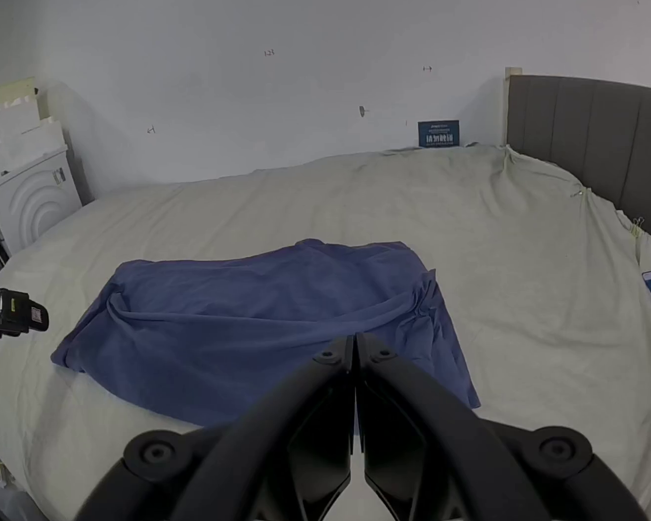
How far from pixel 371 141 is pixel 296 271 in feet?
2.632

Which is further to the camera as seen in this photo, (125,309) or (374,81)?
(374,81)

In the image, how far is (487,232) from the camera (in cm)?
45.5

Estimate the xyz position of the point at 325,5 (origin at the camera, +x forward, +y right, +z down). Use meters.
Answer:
(0.746, -0.032, -0.926)

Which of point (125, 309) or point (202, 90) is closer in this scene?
point (125, 309)

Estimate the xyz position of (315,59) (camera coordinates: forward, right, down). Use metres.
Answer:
(0.874, -0.060, -0.745)

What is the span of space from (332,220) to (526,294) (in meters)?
0.400

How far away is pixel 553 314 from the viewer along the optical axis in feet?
0.930

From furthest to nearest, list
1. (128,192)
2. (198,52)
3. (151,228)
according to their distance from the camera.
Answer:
(128,192), (198,52), (151,228)

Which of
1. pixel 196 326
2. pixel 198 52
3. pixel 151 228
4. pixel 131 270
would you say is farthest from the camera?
pixel 198 52

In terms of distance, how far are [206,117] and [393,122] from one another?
31.17 inches

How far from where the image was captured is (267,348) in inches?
13.41

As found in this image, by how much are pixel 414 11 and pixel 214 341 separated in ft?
3.875

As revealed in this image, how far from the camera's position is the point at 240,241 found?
57.9 cm

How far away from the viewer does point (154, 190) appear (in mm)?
1088

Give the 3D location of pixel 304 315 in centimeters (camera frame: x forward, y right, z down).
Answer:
(37.7, -2.9, 7.5)

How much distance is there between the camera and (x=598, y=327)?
9.42 inches

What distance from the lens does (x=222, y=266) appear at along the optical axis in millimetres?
503

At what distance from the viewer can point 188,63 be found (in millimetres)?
897

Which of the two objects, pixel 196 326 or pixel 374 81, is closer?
pixel 196 326

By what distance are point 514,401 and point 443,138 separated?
104.5 centimetres

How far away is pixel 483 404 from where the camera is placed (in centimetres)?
23.6

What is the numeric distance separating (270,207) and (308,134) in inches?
19.72
